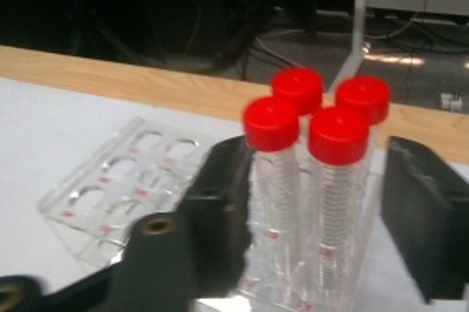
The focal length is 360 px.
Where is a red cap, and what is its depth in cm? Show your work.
Pixel: (338, 130)
Endpoints: (310, 133), (366, 139)
Size in pixels = √((366 − 310)² + (139 − 133)²) = 56 px
Real size ≈ 1.9 cm
Distance from the camera = focal length × real size ÷ size in pixels = 360 × 1.9 ÷ 56 = 12.2 cm
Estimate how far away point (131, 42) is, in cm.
151.9
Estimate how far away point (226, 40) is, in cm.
161.8
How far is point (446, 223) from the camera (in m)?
0.07
